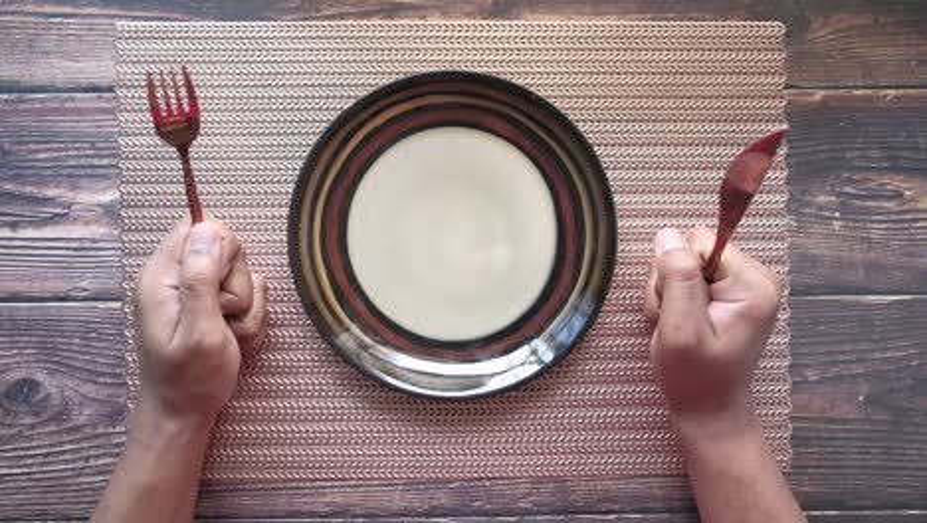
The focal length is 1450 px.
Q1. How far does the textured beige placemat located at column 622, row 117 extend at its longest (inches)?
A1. 17.7

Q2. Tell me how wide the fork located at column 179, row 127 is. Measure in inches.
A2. 1.0

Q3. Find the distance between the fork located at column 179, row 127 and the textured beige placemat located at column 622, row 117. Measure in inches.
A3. 12.0

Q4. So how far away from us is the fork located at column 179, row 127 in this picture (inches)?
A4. 34.9

